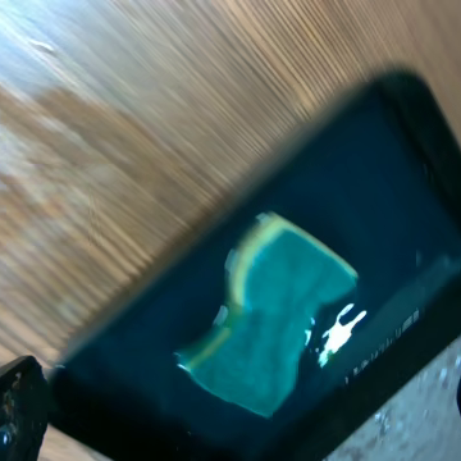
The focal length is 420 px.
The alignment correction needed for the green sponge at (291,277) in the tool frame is 1 inch right and 2 inches down.
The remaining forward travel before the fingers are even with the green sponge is 5 inches.
